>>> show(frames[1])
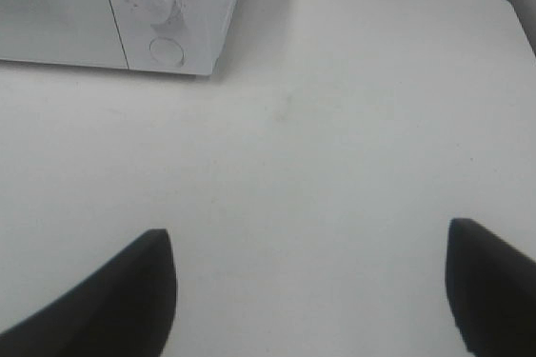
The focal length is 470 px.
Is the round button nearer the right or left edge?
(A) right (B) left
(B)

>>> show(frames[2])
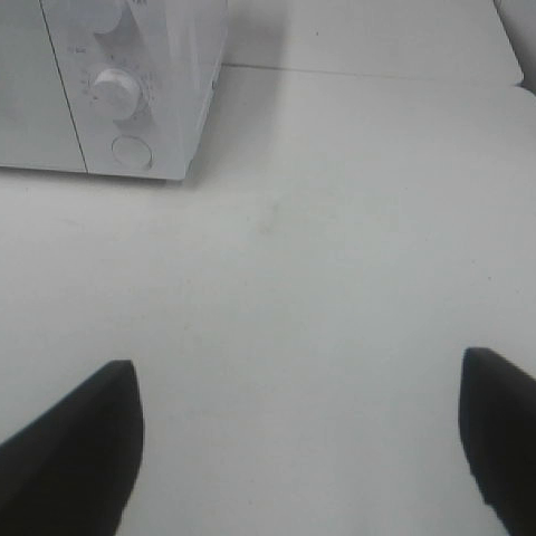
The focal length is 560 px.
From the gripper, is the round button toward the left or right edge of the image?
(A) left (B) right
(A)

